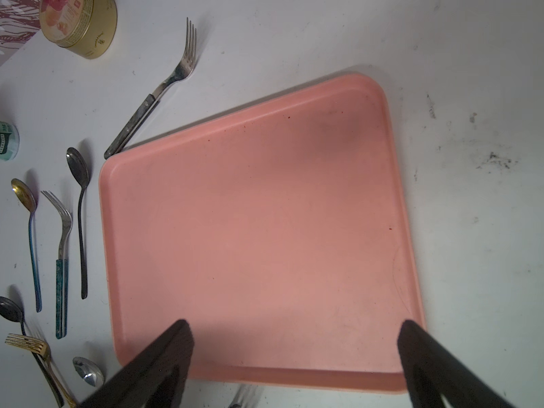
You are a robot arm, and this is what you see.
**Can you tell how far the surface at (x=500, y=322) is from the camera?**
About 0.168 m.

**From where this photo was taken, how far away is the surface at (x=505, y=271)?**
About 0.166 m.

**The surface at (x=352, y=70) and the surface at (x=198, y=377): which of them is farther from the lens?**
The surface at (x=198, y=377).

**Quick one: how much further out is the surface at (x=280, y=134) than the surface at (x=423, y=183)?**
About 0.054 m.

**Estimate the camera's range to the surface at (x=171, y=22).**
About 0.313 m.

